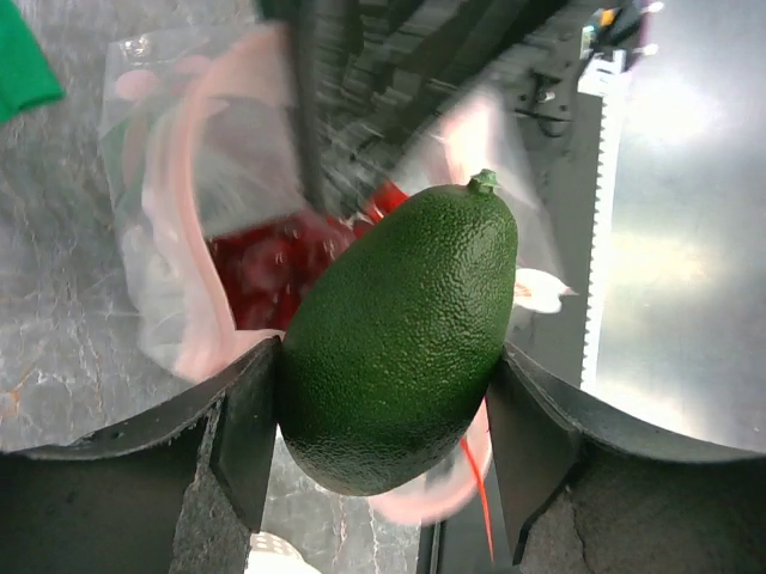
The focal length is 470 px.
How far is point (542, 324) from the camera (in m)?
0.405
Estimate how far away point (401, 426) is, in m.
0.115
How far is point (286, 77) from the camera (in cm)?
8.0
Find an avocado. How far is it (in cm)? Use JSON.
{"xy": [401, 341], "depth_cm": 11.1}
